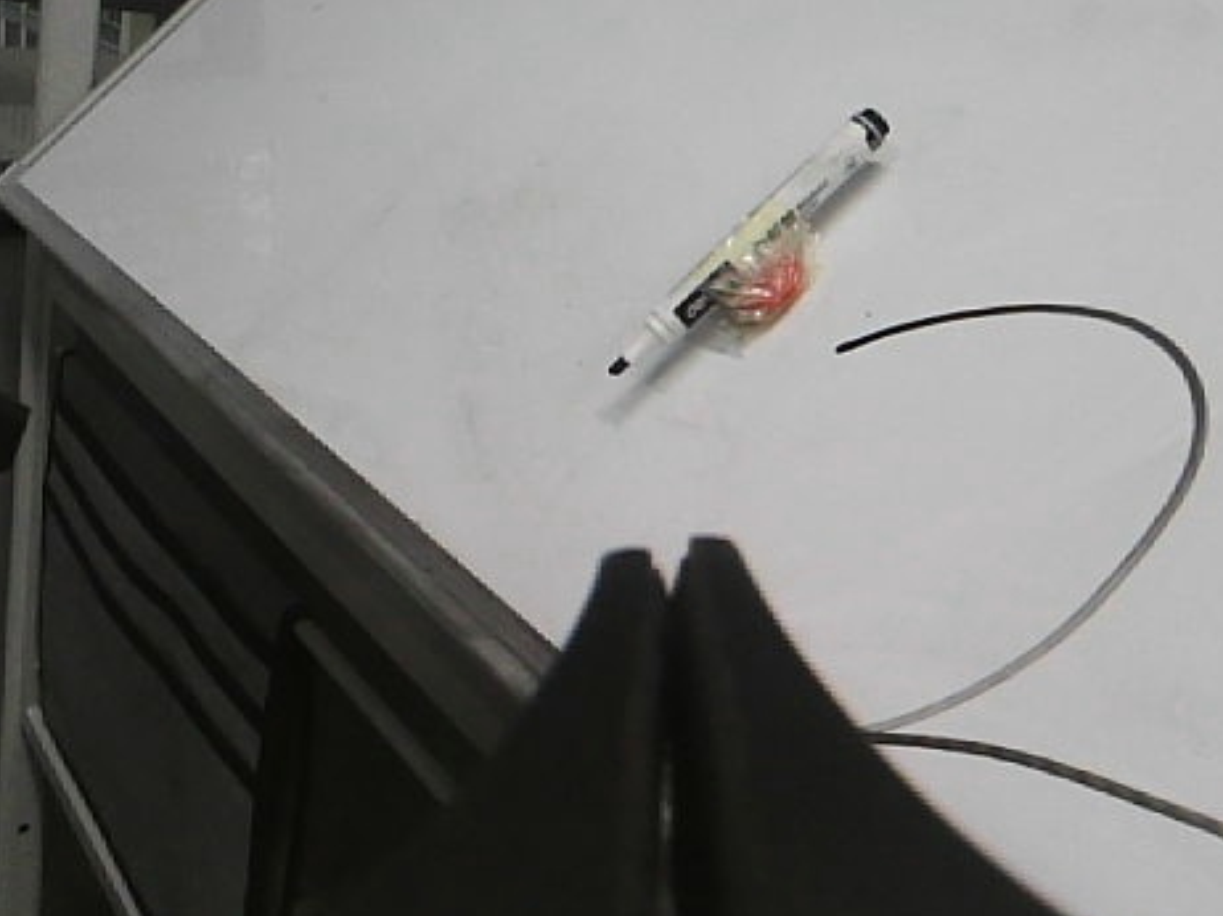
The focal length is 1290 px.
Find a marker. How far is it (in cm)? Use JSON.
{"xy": [845, 154], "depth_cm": 47.4}
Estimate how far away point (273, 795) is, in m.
0.672
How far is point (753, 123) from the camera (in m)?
0.544
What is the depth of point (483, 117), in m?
0.651
